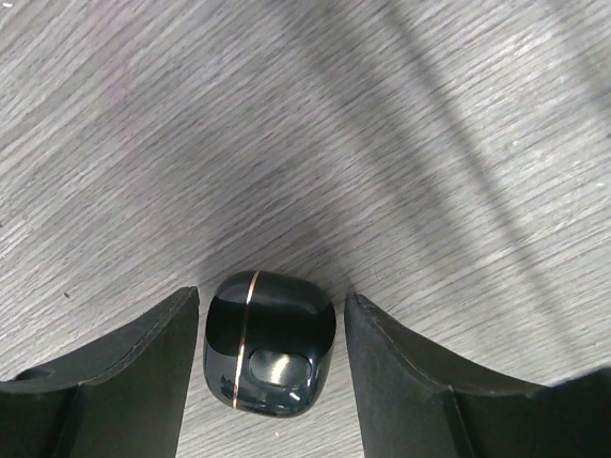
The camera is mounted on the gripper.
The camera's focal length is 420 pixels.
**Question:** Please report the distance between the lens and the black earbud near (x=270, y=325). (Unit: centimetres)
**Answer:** Roughly 13.5 cm from the viewpoint.

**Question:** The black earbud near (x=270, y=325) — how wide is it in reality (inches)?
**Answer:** Somewhere near 1.7 in.

